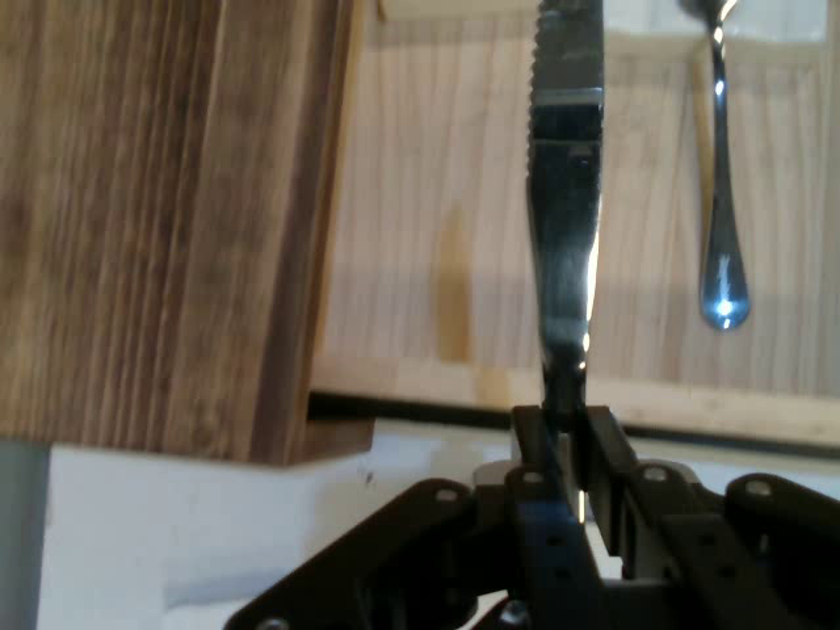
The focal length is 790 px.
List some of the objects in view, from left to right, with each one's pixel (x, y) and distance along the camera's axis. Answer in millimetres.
brown wooden box: [167, 168], 311 mm
light wooden tray: [428, 295], 404 mm
silver spoon: [723, 293], 378 mm

